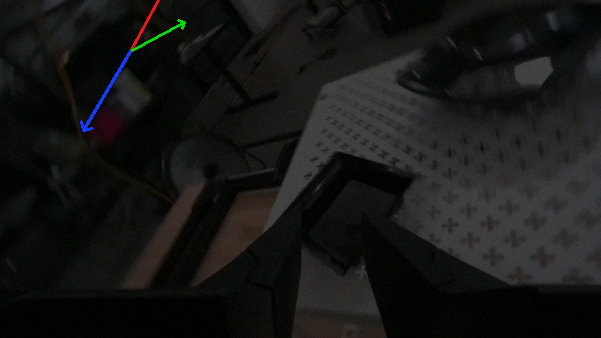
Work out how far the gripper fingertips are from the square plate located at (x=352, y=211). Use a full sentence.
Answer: The square plate located at (x=352, y=211) is located 0.064 m from the end effector's fingertips.
